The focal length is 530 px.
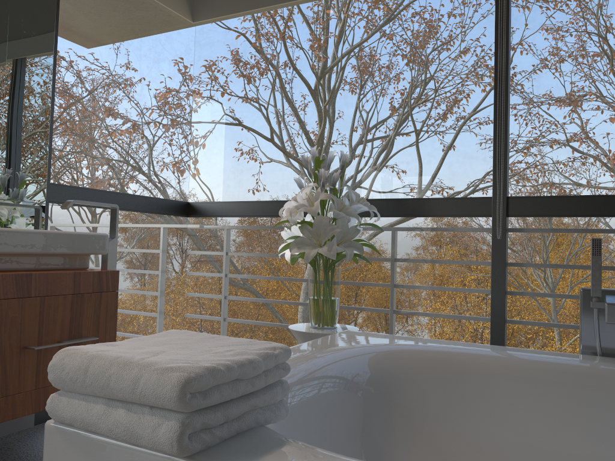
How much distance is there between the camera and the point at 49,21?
2.38 metres

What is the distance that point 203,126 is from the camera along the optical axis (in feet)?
19.3

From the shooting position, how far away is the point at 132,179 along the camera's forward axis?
48.3 ft

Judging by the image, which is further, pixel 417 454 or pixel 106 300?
pixel 106 300

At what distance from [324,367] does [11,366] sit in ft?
3.41

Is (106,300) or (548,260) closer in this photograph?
(106,300)

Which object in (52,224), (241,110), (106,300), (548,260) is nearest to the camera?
(106,300)

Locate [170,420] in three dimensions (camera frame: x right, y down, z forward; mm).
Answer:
(-200, 286, 779)

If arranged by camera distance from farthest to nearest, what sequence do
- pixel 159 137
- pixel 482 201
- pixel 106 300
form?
pixel 159 137, pixel 482 201, pixel 106 300

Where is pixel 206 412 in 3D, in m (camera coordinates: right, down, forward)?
(-0.15, 0.29, 0.81)

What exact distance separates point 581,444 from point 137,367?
1291mm

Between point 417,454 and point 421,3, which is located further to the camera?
point 421,3

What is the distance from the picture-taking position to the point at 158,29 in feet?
28.0

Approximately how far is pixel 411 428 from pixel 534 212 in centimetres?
121

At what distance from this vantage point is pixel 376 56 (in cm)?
1805

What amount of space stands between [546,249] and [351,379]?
1280 inches

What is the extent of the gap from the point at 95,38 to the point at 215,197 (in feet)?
13.5

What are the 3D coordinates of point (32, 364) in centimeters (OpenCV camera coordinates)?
(-94, 47, 181)

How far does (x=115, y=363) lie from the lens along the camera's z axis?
84cm

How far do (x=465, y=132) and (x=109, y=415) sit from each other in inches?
161

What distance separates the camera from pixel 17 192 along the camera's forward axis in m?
2.25

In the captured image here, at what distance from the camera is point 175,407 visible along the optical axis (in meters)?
0.77

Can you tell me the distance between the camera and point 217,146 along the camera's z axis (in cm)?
584
